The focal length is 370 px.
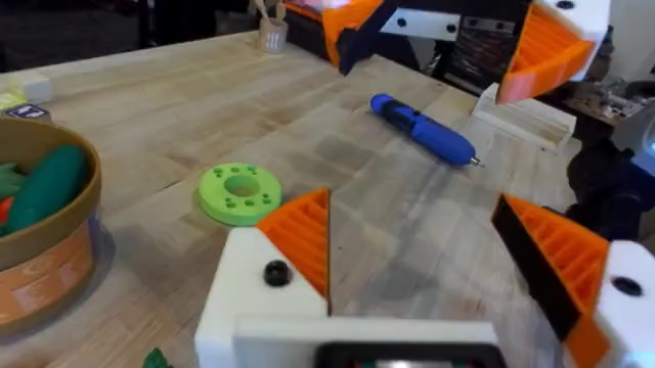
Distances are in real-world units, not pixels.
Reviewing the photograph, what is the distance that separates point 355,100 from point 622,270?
630mm

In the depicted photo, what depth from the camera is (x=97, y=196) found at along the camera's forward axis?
0.842 feet

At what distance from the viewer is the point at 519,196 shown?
57.1cm

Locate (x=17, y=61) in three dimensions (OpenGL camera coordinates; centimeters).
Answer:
(-180.3, 74.2, -219.0)

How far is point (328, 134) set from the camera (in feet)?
1.906

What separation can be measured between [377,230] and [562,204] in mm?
349

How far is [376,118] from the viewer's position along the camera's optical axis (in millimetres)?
671

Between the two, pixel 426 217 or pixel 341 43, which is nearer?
pixel 341 43

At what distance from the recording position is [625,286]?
111 millimetres

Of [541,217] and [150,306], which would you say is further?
[150,306]

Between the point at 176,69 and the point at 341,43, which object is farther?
the point at 176,69

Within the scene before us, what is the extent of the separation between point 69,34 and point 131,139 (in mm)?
2886

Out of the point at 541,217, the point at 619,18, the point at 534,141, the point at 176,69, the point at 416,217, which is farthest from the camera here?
the point at 619,18

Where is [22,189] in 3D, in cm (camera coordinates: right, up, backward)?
(-19.2, -0.1, -23.6)

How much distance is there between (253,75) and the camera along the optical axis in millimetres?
692

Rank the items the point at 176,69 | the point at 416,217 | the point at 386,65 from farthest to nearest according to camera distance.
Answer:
the point at 386,65, the point at 176,69, the point at 416,217

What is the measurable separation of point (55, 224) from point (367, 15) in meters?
0.235

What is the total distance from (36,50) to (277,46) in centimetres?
236.9

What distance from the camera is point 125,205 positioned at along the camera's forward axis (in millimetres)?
370

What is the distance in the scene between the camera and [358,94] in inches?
29.06

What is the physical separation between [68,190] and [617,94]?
2251 millimetres

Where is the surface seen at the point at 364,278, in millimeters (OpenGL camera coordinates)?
(40, -90, -368)

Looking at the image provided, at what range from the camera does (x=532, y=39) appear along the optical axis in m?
0.218
